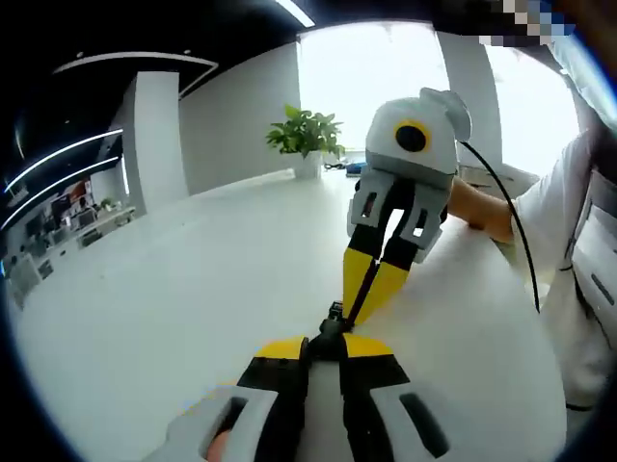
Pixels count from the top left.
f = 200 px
From this vantage point, how far off is the buckle at pixel (333, 322)? Answer: ~130 mm.
Is the potted plant at pixel (307, 135) nearer the camera than the surface at (467, 359), or is it the reverse? Answer: The surface at (467, 359).
So which is further, the surface at (223, 292) or the surface at (204, 122)? Answer: The surface at (204, 122).
Give the 3D distance separating the buckle at pixel (333, 322) and the potted plant at pixel (307, 135). Answer: ~858 mm.
